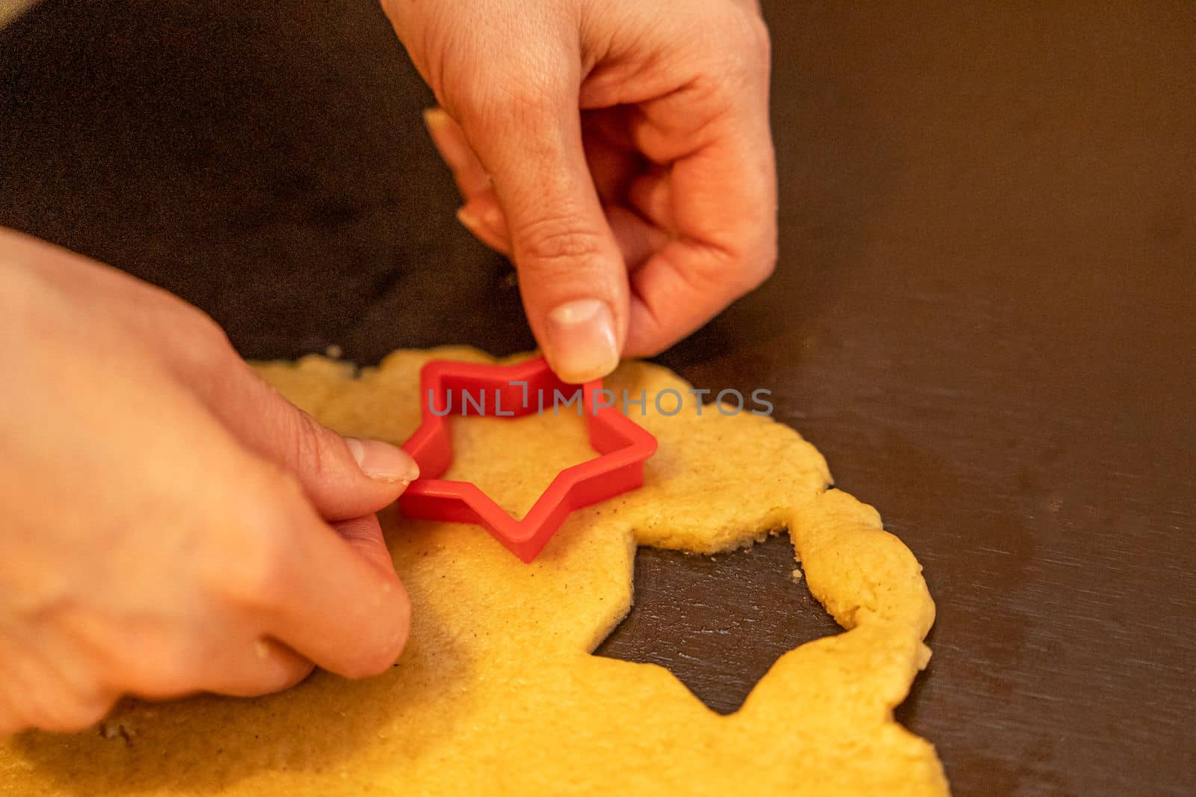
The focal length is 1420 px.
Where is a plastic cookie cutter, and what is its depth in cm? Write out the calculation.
Pixel: (518, 404)
Edge pixels: (408, 439), (649, 456)
Size in the image = √((649 - 408)² + (456 - 439)²) = 242 px
Real size ≈ 5.0 cm
Distance from the camera = focal length · real size / size in the image = 1420 · 5.0 / 242 = 29.3 cm
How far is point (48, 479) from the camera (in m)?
0.221
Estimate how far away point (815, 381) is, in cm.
32.1
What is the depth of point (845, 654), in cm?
26.5
